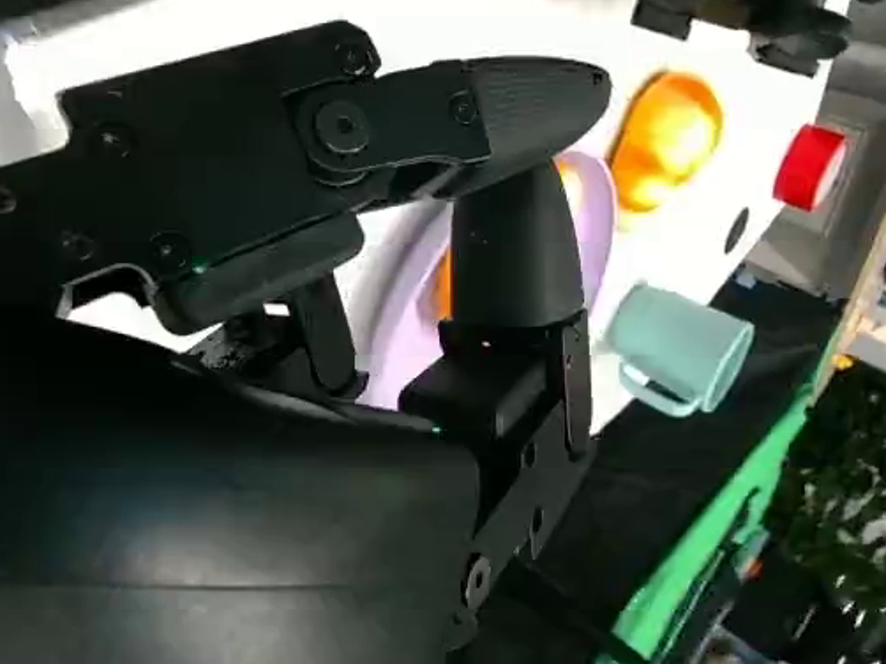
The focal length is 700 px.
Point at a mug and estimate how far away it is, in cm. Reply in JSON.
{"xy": [678, 343], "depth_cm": 53.8}
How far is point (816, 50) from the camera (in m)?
0.284
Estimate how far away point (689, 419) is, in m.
1.035
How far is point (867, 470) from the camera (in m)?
3.951
